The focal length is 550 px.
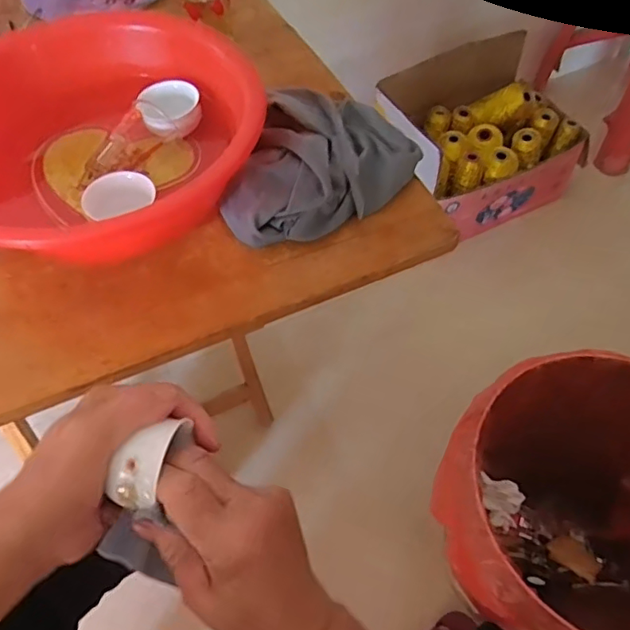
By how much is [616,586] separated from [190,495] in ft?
2.236

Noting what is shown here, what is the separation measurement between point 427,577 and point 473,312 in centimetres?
78.0

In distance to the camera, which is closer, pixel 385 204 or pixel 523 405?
pixel 385 204

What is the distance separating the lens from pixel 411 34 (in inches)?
43.30

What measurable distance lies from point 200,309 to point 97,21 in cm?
28.1

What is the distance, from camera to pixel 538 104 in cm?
106.5

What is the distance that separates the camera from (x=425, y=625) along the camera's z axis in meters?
0.762

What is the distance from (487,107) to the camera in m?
1.085

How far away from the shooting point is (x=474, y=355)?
139.3cm

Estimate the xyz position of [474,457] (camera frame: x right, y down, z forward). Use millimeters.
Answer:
(168, 150, 583)

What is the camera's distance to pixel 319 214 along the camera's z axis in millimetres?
449

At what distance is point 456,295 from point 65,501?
1286 mm

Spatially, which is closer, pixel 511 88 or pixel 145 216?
pixel 145 216

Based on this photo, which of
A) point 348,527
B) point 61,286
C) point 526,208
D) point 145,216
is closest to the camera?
point 145,216

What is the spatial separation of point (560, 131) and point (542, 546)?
0.757 m

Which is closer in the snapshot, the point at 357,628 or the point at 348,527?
the point at 357,628

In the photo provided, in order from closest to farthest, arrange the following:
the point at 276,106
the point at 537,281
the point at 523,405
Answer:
the point at 276,106, the point at 523,405, the point at 537,281

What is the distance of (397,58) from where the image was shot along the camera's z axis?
1128 millimetres

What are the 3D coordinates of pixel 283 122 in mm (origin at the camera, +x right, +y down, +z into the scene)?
(-28, -173, 496)

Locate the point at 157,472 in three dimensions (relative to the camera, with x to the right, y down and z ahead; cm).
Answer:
(-8.0, 8.1, 28.3)

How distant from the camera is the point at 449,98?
1127mm

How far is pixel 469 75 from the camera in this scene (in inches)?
43.46

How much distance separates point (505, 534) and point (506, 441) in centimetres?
14.2
